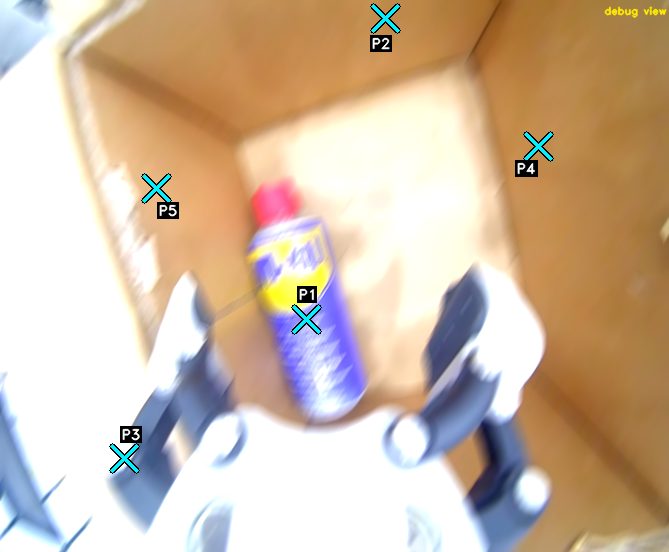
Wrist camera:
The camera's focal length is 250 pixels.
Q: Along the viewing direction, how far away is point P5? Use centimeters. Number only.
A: 13.4
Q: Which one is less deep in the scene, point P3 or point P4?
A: point P3
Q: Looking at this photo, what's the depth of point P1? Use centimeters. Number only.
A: 19.4
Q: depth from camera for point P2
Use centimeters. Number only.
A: 13.4
